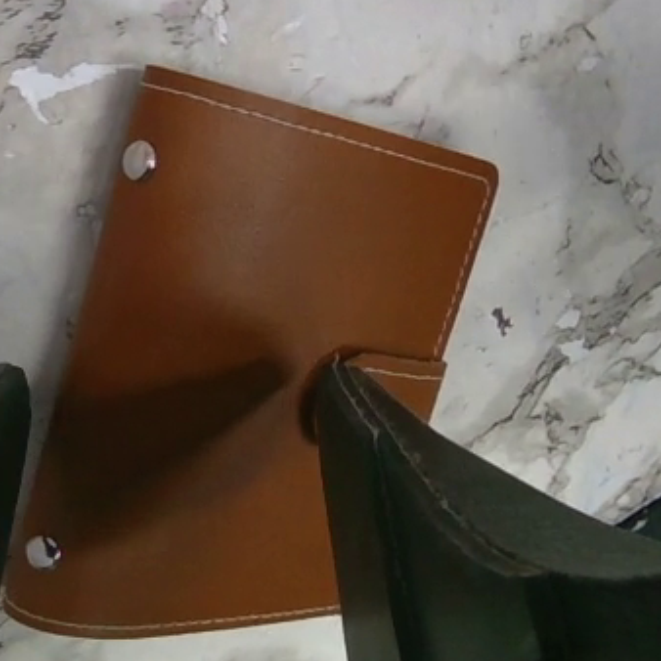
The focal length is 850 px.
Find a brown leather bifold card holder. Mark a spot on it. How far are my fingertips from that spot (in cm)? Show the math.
Where the fingertips would meet: at (174, 383), depth ≈ 14.9 cm
Brown leather bifold card holder: at (290, 237), depth ≈ 15.7 cm
Ahead = object depth - fingertip depth = 15.7 - 14.9 = 0.8 cm
Right of the fingertips ≈ 2.1 cm
Down from the fingertips ≈ -2.6 cm
Distance = √(ahead² + right² + down²) = √(0.8² + 2.1² + (-2.6)²) = 3.4 cm
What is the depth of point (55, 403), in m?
0.153
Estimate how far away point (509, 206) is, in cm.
20.1
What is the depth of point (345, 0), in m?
0.162
